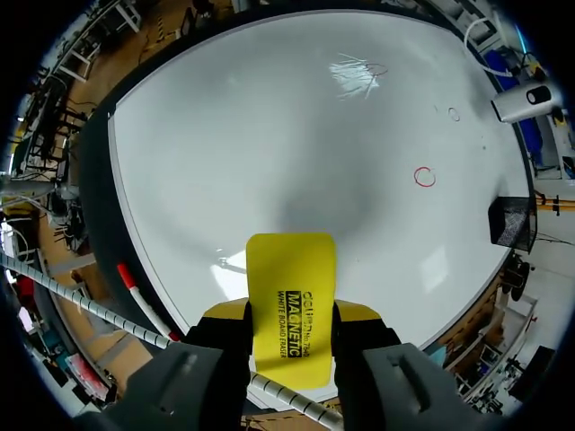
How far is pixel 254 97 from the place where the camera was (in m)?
0.172

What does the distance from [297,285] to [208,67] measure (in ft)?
0.865

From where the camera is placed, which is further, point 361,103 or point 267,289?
point 361,103

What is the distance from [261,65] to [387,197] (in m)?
0.212

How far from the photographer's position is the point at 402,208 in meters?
0.186

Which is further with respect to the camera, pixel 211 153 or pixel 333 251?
pixel 211 153

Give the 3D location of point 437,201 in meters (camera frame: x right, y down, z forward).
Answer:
(0.185, -0.023, 0.188)

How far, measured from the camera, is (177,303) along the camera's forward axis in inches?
7.20

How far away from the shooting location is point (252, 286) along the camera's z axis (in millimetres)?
89

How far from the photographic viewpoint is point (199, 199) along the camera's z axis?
17.7cm

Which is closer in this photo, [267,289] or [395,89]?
[267,289]

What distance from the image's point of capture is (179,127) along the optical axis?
171 mm

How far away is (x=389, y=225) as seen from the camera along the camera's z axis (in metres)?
0.187

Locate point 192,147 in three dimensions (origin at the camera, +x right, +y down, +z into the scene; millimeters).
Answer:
(-107, -78, 173)

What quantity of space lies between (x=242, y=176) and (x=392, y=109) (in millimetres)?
193

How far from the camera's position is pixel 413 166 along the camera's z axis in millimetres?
184

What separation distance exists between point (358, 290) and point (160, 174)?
10.15 inches

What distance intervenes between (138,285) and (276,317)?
22.7 cm

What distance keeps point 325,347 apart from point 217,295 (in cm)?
14.1

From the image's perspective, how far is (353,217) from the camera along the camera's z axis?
184 millimetres

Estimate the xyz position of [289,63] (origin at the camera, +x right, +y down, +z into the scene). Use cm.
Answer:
(-0.3, -18.8, 17.0)
